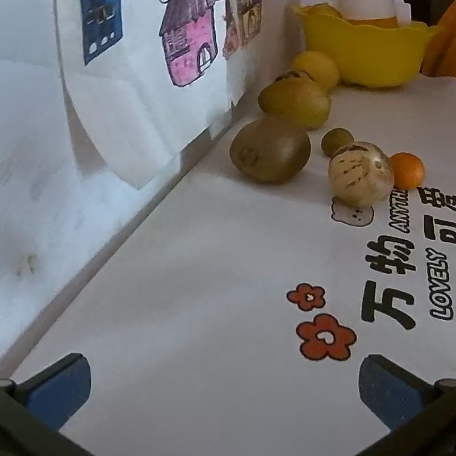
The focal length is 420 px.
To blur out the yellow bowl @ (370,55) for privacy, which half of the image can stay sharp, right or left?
left
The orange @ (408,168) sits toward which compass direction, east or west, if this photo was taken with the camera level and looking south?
west
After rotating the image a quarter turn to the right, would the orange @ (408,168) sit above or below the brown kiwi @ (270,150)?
below
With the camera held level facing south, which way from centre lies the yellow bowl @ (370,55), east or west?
west
